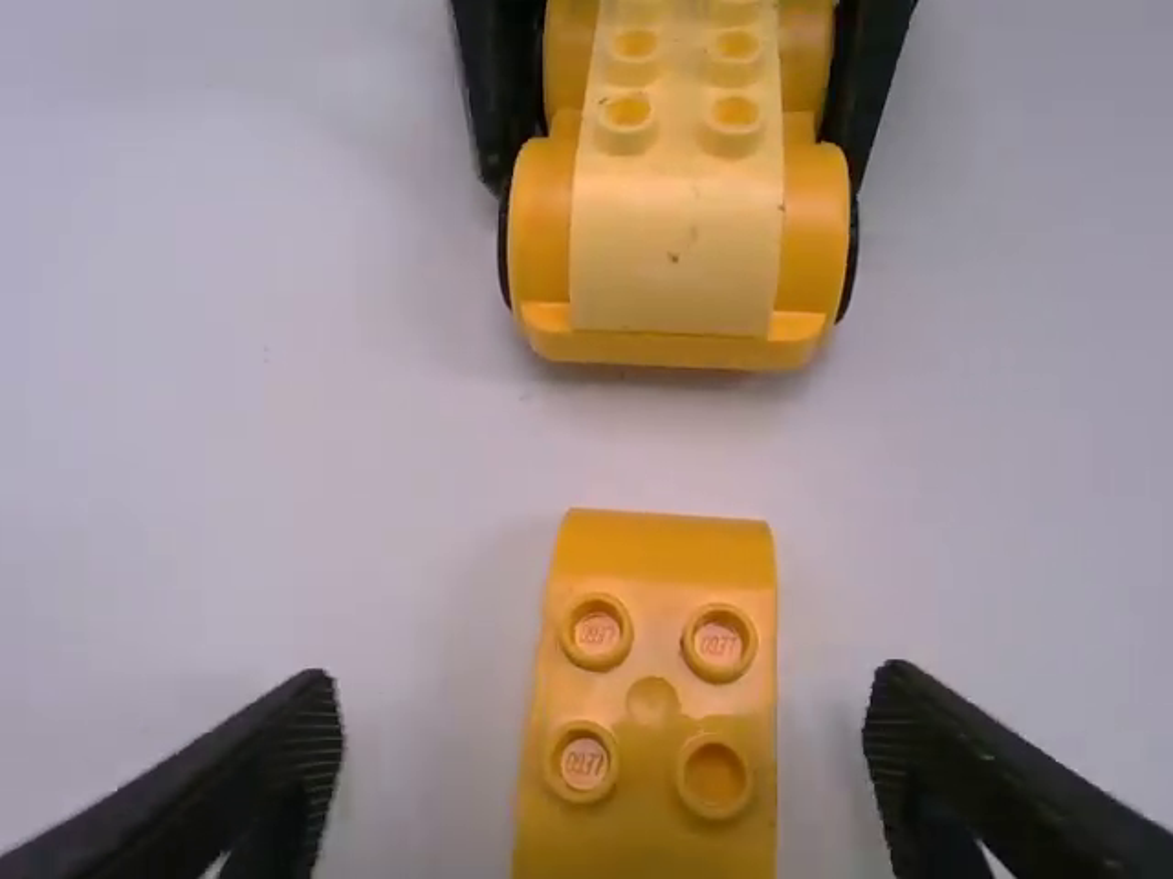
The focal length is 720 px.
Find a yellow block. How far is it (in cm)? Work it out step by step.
Pixel: (649, 768)
Endpoints: (534, 694), (774, 694)
Apparent size = 774 - 534 = 240 px
Actual size ~ 3.0 cm
Distance = focal length * actual size / apparent size = 720 * 3.0 / 240 = 9.0 cm
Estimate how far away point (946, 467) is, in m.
0.12
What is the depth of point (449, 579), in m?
0.12
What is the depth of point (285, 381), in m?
0.14
